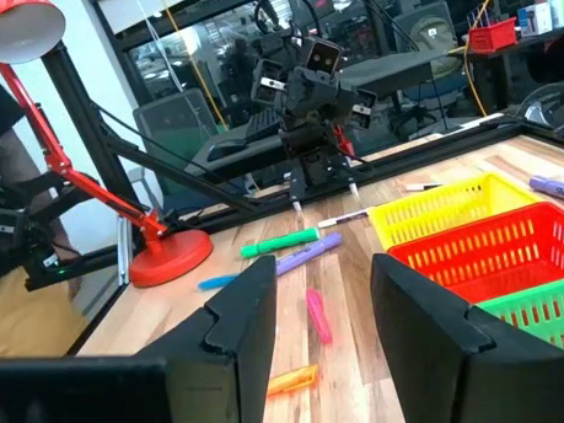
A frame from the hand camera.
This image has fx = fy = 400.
**Question:** Is the yellow basket @ (447, 207) more or less of a hazard to an arm working on the right side of the view than to one on the left?
**Answer:** more

**Question:** In a per-half count of items, which half's total, right or left, does the yellow basket @ (447, 207) add to?
**Answer:** right

